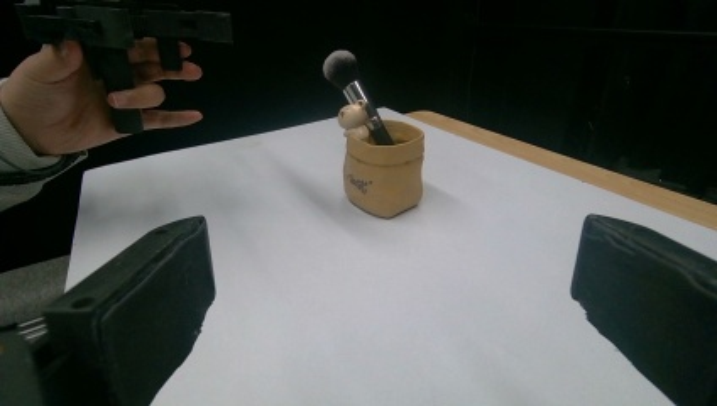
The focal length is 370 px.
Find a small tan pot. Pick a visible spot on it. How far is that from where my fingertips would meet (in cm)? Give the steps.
Where the fingertips would meet: pixel (386, 224), depth ≈ 11.2 cm
Small tan pot: pixel (381, 166), depth ≈ 33.9 cm
Ahead = object depth − fingertip depth = 33.9 − 11.2 = 22.7 cm
Right of the fingertips ≈ 1.3 cm
Down from the fingertips ≈ -4.0 cm
Straight-line distance = √(ahead² + right² + down²) = √(22.7² + 1.3² + (-4.0)²) = 23.1 cm
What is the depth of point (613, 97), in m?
1.304
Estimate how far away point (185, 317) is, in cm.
7.5
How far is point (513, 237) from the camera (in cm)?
33.1
